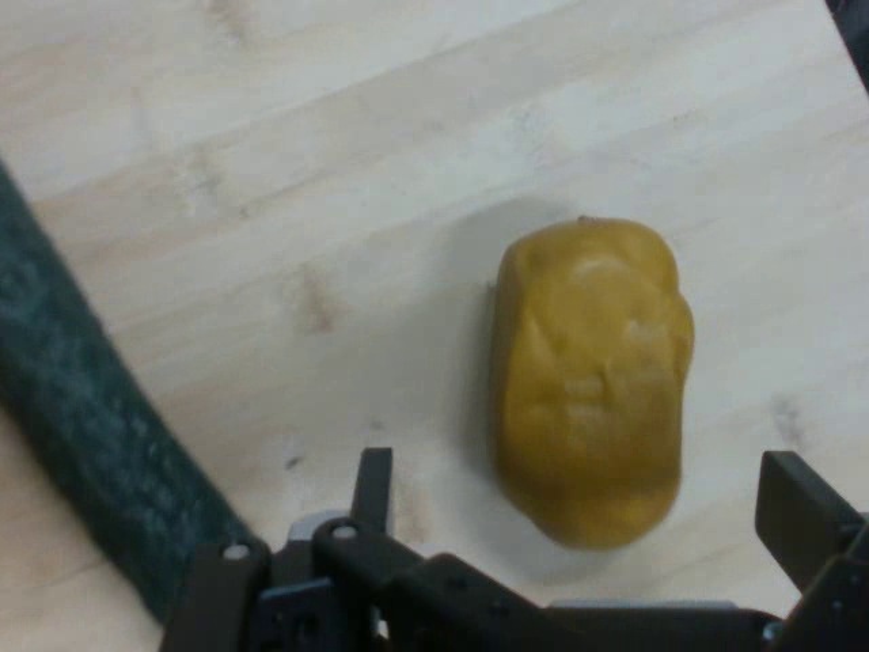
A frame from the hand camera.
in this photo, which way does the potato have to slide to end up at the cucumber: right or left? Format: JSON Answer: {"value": "left"}
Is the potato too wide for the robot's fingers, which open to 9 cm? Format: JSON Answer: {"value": false}
